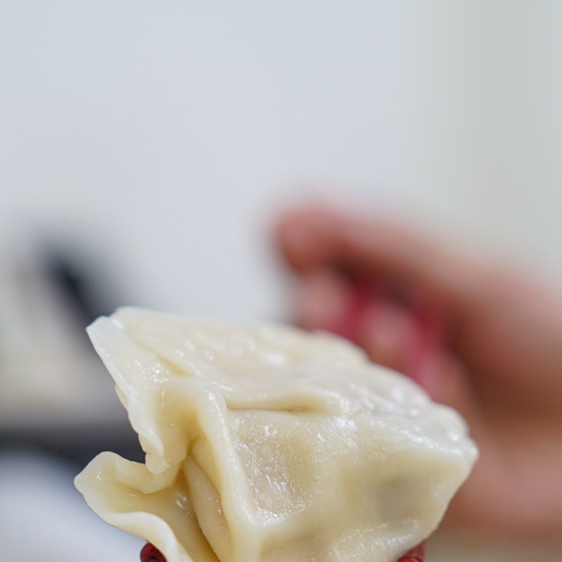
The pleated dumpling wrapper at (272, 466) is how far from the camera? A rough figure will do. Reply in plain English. Estimated at 22 centimetres.
